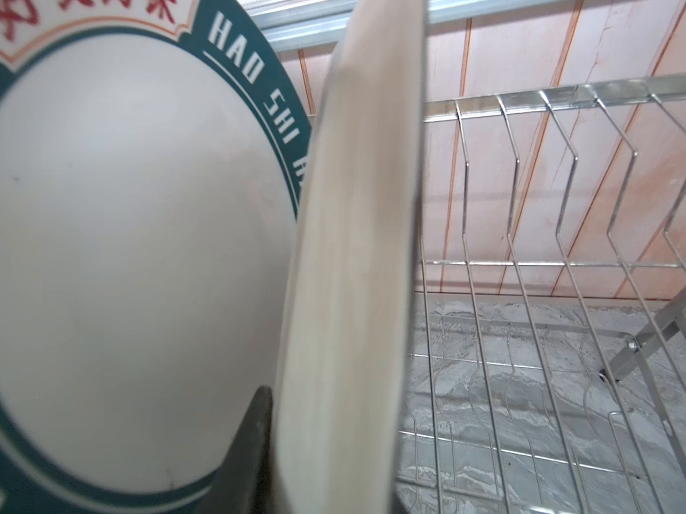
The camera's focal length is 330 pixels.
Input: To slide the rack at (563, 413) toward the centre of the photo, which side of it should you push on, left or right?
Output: right
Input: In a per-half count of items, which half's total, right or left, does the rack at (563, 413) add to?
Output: right
